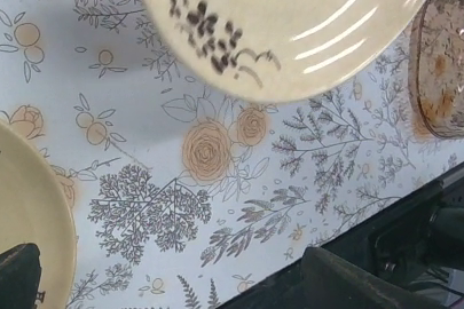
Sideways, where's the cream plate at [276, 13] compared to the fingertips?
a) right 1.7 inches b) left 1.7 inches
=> a) right 1.7 inches
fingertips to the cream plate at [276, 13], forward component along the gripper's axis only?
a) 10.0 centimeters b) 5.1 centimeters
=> a) 10.0 centimeters
